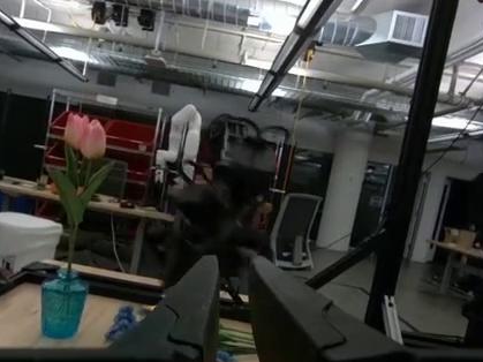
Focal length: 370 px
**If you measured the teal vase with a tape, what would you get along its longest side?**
107 mm.

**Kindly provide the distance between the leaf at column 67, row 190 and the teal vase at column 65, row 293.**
163 mm.

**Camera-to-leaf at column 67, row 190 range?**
518 mm.

